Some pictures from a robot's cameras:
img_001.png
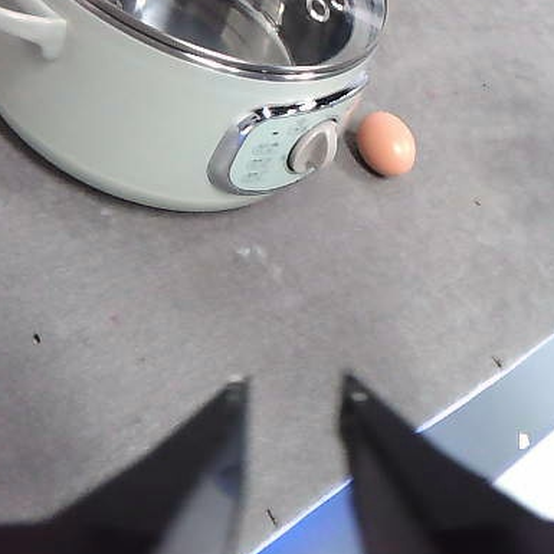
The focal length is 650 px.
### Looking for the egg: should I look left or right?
right

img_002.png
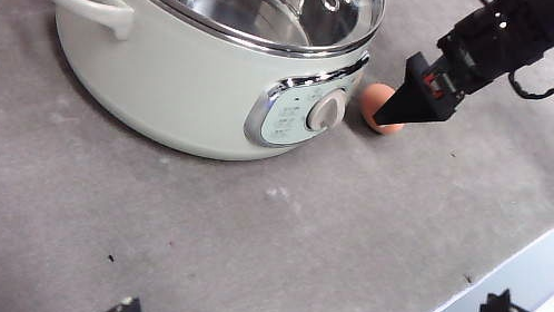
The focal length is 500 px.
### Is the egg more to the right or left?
right

